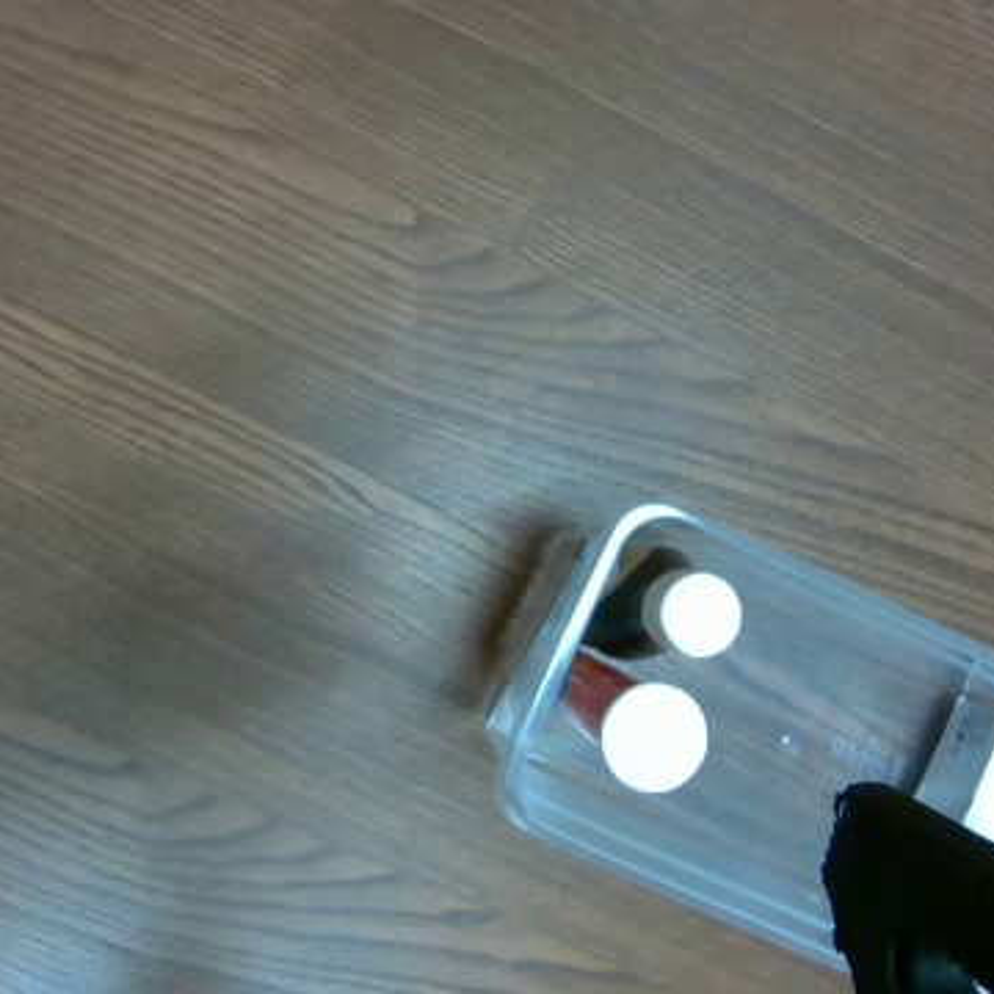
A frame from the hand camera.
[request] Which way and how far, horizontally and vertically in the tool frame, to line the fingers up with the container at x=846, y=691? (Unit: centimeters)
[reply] Right: 22.0 centimeters, down: 20.6 centimeters.
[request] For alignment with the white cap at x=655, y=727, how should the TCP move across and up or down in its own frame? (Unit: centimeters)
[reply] Right: 8.2 centimeters, down: 11.7 centimeters.
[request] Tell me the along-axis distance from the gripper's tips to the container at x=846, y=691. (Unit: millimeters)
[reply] About 283 millimeters.
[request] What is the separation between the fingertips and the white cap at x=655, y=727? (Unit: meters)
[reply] About 0.209 meters.
